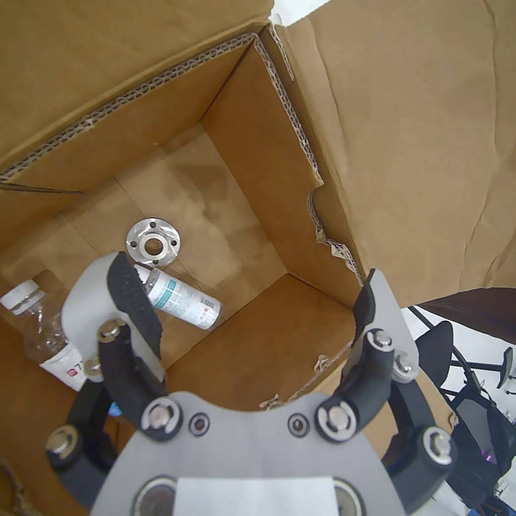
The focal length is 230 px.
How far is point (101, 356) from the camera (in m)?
0.071
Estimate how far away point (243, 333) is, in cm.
29.6
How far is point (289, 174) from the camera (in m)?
0.189
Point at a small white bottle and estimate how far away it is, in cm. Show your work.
Location: (169, 294)
Opposite edges: (165, 312), (181, 281)
Size in pixels = √((181 - 165)² + (312 - 281)²) = 35 px
True size ≈ 3.8 cm
Distance from the camera = focal length × true size / size in pixels = 230 × 3.8 / 35 = 25.0 cm
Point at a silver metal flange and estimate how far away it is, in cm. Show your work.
Location: (152, 241)
Opposite edges: (127, 235), (179, 247)
Size in pixels = √((179 - 127)² + (247 - 235)²) = 53 px
True size ≈ 5.6 cm
Distance from the camera = focal length × true size / size in pixels = 230 × 5.6 / 53 = 24.3 cm
